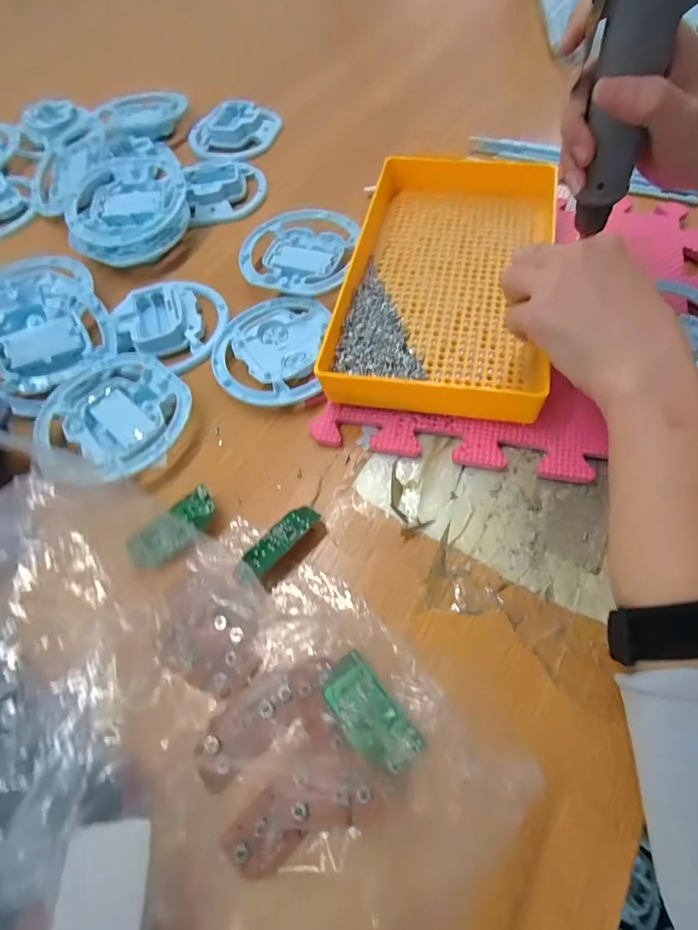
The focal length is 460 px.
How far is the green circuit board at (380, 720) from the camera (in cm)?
23.2
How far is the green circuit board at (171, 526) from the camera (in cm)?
28.5
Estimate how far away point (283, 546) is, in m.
0.276
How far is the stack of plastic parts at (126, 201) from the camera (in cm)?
41.5
